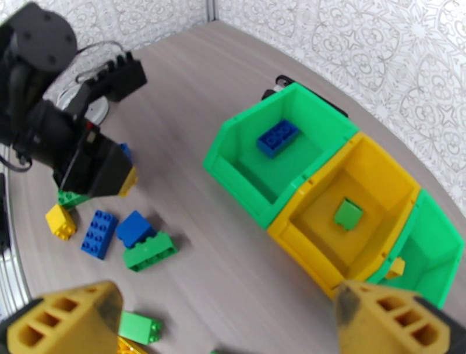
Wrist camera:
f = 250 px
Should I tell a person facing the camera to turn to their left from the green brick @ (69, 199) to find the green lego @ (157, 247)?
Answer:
yes
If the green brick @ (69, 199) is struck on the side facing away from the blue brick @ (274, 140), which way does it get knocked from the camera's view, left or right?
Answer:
right
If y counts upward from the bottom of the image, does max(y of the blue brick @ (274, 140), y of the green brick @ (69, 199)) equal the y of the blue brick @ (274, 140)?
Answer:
yes
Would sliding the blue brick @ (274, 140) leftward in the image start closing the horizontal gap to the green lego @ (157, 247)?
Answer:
yes
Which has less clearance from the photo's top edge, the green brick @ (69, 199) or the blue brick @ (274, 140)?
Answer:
the blue brick
